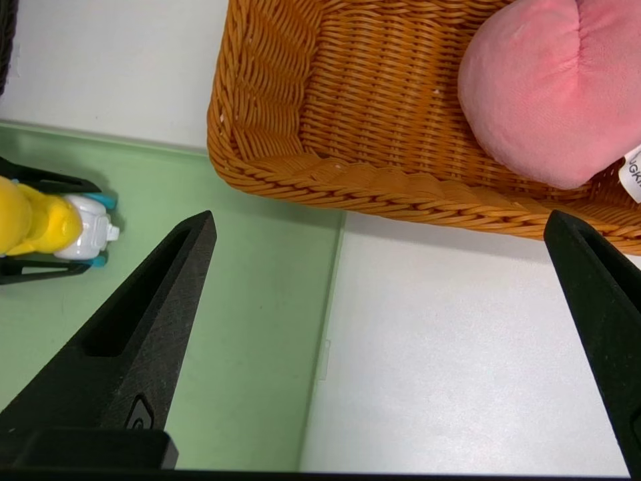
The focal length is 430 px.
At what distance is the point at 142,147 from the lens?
362mm

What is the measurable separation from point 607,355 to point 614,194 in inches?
9.64

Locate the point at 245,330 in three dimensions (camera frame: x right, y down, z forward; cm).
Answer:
(-5.8, 7.0, 34.1)

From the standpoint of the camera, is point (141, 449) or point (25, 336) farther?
point (25, 336)

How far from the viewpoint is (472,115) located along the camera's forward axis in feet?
0.869

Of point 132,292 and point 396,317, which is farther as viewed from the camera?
point 396,317

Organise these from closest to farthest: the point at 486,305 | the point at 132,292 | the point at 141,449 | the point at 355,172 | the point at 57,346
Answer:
the point at 141,449, the point at 132,292, the point at 355,172, the point at 486,305, the point at 57,346

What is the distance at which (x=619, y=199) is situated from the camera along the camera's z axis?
0.271 meters

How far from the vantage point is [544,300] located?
0.314m

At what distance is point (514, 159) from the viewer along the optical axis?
0.256 meters

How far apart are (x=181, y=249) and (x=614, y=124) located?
0.778 feet

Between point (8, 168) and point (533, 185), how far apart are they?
386 mm

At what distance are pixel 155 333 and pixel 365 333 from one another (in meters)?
0.258

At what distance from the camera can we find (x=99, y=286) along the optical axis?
361 millimetres

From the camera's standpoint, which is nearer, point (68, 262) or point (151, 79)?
point (68, 262)

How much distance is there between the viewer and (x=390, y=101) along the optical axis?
32.4 centimetres

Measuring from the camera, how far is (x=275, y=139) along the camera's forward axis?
0.303 meters

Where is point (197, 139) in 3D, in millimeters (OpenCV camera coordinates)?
(-99, -81, 356)

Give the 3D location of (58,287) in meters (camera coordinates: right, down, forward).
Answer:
(-0.215, 0.039, 0.365)

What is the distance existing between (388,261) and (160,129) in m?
0.214

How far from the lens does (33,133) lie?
376 millimetres

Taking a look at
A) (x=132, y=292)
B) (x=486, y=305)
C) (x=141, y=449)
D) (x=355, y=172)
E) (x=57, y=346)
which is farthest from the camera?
(x=57, y=346)

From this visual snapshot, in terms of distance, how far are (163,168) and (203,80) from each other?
0.079 m
